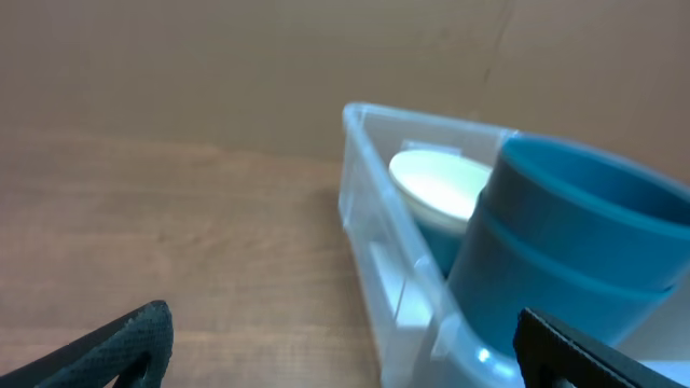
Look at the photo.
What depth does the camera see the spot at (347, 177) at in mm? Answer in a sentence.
Looking through the camera, the spot at (347, 177) is about 437 millimetres away.
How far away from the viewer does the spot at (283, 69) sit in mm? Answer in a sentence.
From where the picture was taken, the spot at (283, 69) is about 540 millimetres away.
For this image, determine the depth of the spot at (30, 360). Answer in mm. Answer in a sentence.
The camera is separated from the spot at (30, 360) by 234 millimetres.
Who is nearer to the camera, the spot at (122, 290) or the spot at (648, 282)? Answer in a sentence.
Depth-wise, of the spot at (122, 290) and the spot at (648, 282), the nearer is the spot at (648, 282).
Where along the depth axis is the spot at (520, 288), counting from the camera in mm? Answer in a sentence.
The spot at (520, 288) appears at a camera distance of 161 millimetres.
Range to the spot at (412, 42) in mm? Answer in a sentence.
The estimated depth of the spot at (412, 42) from the camera is 553 millimetres.
